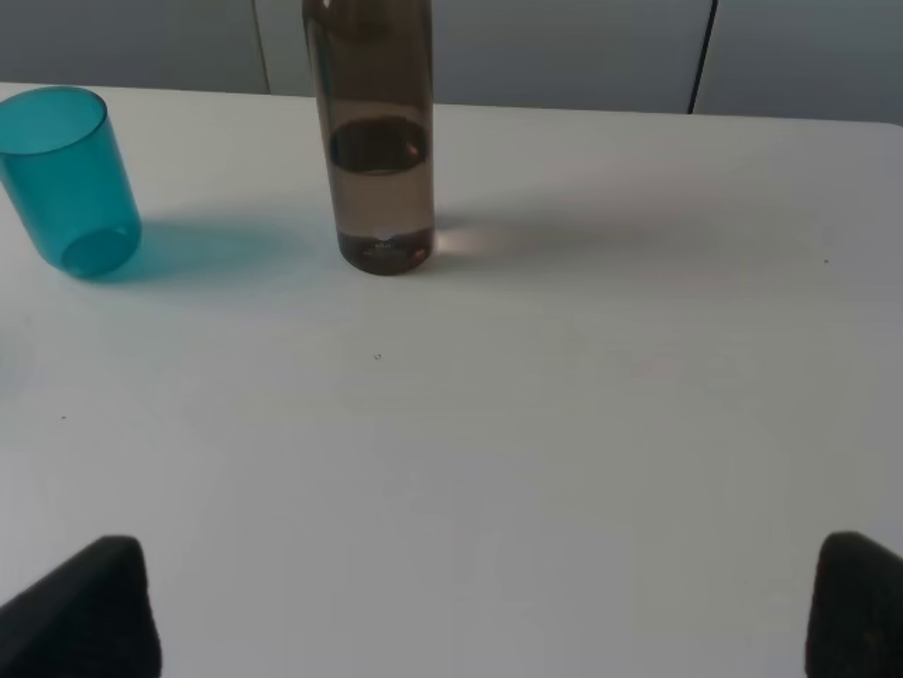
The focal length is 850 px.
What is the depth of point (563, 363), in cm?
48.3
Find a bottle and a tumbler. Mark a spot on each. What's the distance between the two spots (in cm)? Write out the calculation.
Bottle: pixel (370, 134), depth ≈ 45.8 cm
Tumbler: pixel (69, 175), depth ≈ 47.6 cm
Gap across the image ≈ 16.9 cm
Depth gap = 47.6 − 45.8 = 1.8 cm
Straight-line distance = √(gap across the image² + depth gap²) = √(16.9² + 1.8²) = 17.0 cm
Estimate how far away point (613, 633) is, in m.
0.38
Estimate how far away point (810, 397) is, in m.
0.47
